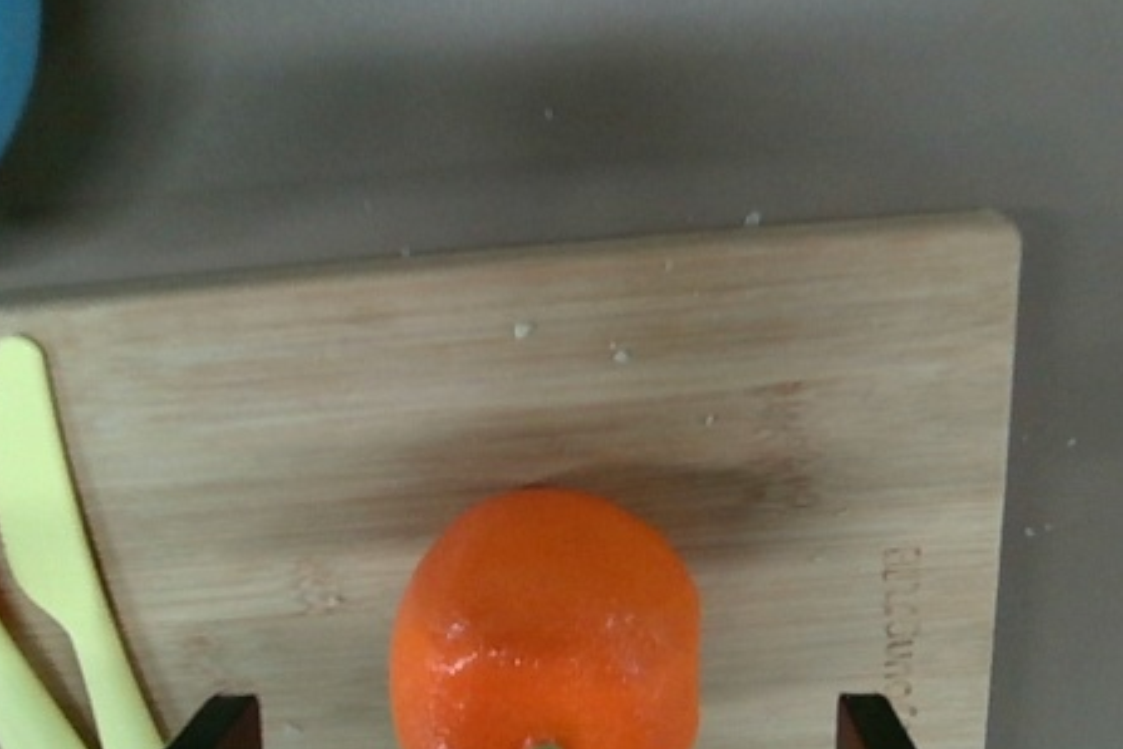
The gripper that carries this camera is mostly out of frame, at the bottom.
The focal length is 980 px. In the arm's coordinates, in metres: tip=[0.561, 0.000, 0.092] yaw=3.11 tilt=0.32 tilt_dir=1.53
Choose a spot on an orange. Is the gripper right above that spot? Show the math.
Orange: at (548, 649)
Going straight down, the gripper lands at: (564, 558)
Error right in the picture ≈ -0.004 m
Error up in the picture ≈ -0.011 m
Picture right, in the arm's axes = (cos(yaw), sin(yaw)) = (cos(3.11), sin(3.11)) = (-1.000, 0.032)
Picture up, in the arm's axes = (-sin(yaw), cos(yaw)) = (-0.032, -1.000)
Move = error right · picture right + error up · picture up = -0.004 · (-1.000, 0.032) + (-0.011) · (-0.032, -1.000) = (0.004, 0.011) m
Goal = tip + move = (0.561, 0.000) + (0.004, 0.011) = (0.565, 0.011) m
Length of the move = √(0.004² + 0.011²) = 0.012 m
Lined up (within 0.02 m)? 0.012 < 0.02, so yes
